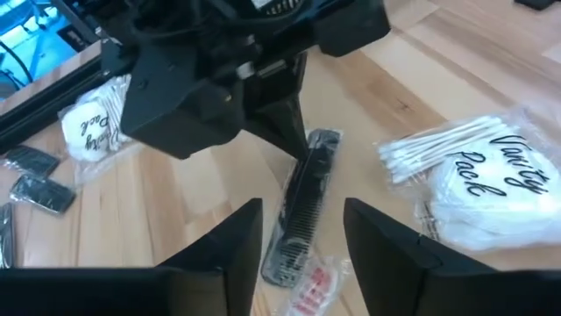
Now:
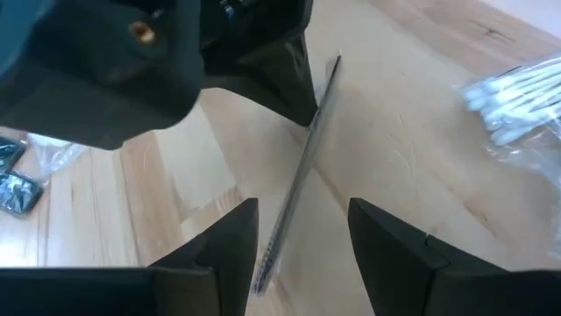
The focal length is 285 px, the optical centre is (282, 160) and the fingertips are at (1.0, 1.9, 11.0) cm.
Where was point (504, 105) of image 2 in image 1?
[398, 158]
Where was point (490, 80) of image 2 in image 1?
[393, 141]
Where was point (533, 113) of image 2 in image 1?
[413, 165]
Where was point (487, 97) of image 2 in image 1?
[390, 152]
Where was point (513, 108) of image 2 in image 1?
[402, 160]
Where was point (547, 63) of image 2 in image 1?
[429, 133]
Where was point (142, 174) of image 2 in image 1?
[158, 187]
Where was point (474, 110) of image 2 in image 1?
[382, 160]
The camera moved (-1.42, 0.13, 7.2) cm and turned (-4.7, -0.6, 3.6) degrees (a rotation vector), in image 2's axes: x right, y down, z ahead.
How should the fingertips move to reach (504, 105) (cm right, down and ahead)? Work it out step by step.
Same point in image 1: (398, 158)
Lens distortion: small
Corrected for the turn = (398, 158) rotated by (4.7, 0.6, -3.6) degrees = (401, 127)
Shift in x = 401 - 504 = -103 px
Pixels from centre = 401 - 282 = 119 px
Depth = (focal length * move right - pixels from centre * move ahead) / shift = (285 * (-1.42) - 119 * 7.2) / (-103) = (-404.7 - 856.8) / (-103) = -1261.5 / (-103) = 12.2 cm
Right of the camera: about 9.7 cm
Down from the camera: about -2.4 cm
Offset = (right, down, depth) - fingertips = (9.7, -2.4, 12.2) - (1.0, 1.9, 11.0) = (8.7, -4.3, 1.2) cm
Would the fingertips close on that exact spot? no
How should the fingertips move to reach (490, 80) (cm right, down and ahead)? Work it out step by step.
Same point in image 1: (393, 141)
Lens distortion: small
Corrected for the turn = (393, 141) rotated by (4.7, 0.6, -3.6) degrees = (395, 110)
Shift in x = 395 - 490 = -95 px
Pixels from centre = 395 - 282 = 113 px
Depth = (focal length * move right - pixels from centre * move ahead) / shift = (285 * (-1.42) - 113 * 7.2) / (-95) = (-404.7 - 813.6) / (-95) = -1218.3 / (-95) = 12.8 cm
Right of the camera: about 9.5 cm
Down from the camera: about -3.7 cm
Offset = (right, down, depth) - fingertips = (9.5, -3.7, 12.8) - (1.0, 1.9, 11.0) = (8.5, -5.6, 1.8) cm
Would the fingertips close on that exact spot? no
